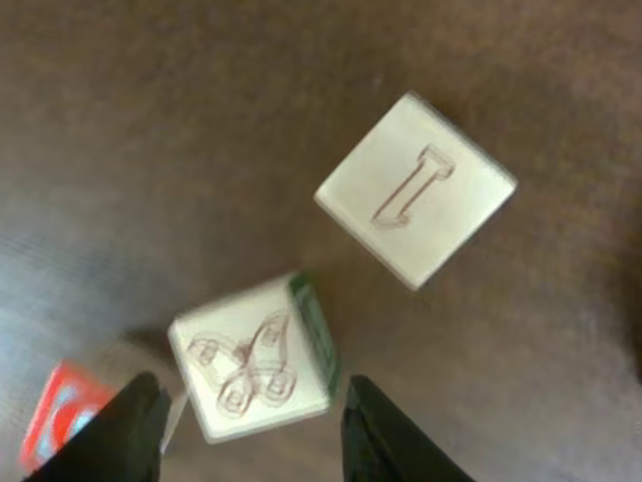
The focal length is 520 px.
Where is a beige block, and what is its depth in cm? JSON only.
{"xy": [417, 187], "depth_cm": 11.1}
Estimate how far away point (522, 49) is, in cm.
13.3
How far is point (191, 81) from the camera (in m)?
0.15
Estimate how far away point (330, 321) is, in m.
0.14
